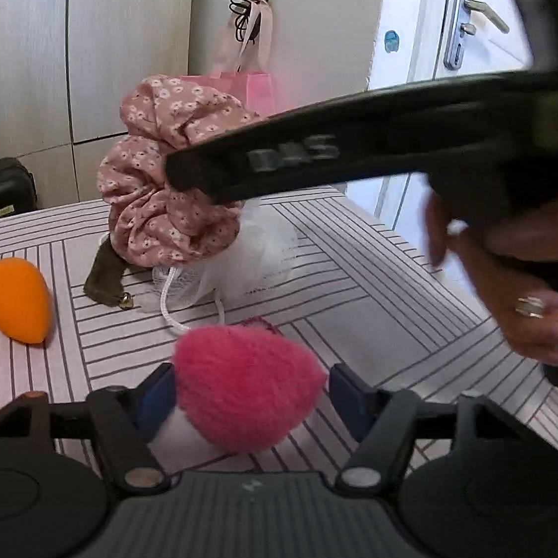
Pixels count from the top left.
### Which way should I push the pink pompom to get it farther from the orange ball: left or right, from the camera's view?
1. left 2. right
2. right

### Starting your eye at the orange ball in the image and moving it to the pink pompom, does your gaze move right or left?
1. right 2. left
1. right

